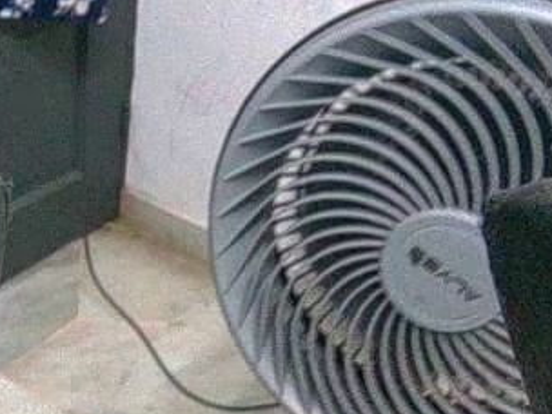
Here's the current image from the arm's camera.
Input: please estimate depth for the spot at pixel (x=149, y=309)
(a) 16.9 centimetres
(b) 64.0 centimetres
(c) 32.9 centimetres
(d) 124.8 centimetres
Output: (d)
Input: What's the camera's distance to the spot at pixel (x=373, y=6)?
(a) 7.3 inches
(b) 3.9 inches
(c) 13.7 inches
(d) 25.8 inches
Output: (c)
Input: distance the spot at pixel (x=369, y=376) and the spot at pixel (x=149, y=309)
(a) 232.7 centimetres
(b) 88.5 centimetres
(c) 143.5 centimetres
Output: (b)
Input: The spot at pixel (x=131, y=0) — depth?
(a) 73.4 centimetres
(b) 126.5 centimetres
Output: (b)
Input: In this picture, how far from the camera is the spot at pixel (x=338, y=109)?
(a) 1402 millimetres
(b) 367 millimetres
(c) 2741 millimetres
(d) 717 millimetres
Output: (b)
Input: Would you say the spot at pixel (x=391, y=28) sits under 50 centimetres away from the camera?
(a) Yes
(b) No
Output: (a)
